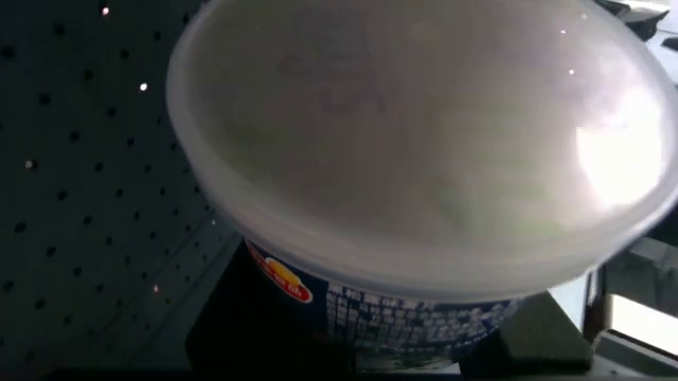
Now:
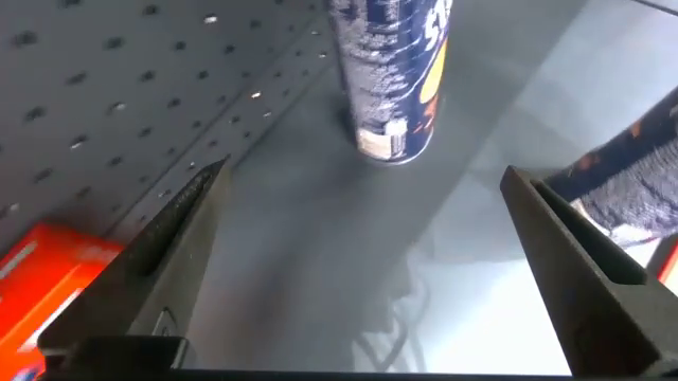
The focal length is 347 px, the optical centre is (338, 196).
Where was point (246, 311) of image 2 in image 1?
out of view
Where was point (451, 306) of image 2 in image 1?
out of view
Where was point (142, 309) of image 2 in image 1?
on the gripper
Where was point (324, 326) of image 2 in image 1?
out of view
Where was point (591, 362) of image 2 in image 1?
on the gripper
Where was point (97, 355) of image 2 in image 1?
on the gripper
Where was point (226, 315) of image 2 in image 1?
out of view
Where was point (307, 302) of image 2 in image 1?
out of view
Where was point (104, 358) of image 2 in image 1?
on the gripper
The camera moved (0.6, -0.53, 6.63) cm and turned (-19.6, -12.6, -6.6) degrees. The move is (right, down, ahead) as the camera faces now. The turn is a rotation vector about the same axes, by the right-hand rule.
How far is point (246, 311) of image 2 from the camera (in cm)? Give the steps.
In image 1: out of view, so can't triangulate
Depth by eye ≈ 24.8 cm
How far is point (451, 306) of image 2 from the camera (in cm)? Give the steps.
In image 1: out of view, so can't triangulate
Depth by eye ≈ 23.1 cm
